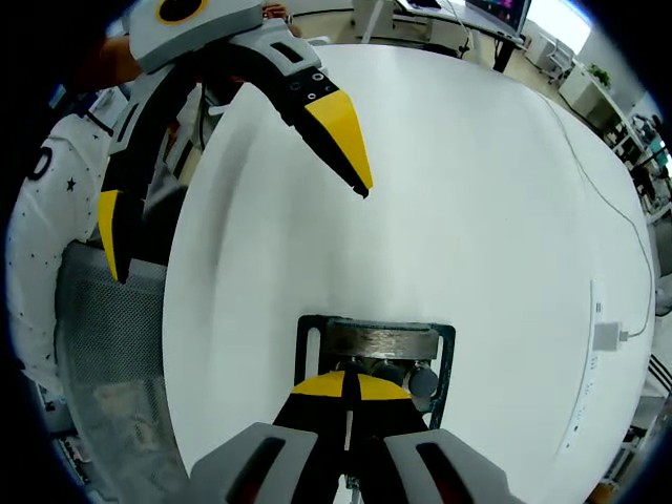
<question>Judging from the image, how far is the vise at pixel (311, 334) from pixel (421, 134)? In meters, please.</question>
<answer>about 0.247 m</answer>
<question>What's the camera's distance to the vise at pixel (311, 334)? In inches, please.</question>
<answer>about 7.3 in</answer>
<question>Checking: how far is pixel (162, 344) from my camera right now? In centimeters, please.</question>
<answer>about 20.3 cm</answer>
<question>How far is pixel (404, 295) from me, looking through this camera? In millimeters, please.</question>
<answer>about 188 mm</answer>
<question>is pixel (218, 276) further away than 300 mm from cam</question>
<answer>no</answer>
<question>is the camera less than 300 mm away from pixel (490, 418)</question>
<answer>yes</answer>
